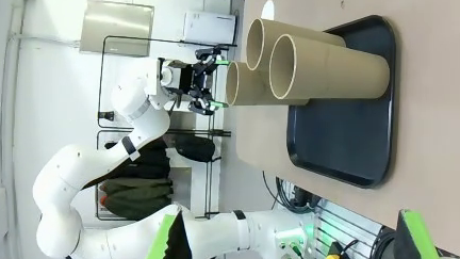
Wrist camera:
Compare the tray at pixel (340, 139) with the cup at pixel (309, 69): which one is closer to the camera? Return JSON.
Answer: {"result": "cup"}
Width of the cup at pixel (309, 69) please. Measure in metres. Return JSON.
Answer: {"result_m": 0.073}
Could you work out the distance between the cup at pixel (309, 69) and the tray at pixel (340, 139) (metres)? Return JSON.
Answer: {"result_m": 0.215}
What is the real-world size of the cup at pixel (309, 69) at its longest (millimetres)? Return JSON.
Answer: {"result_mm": 171}
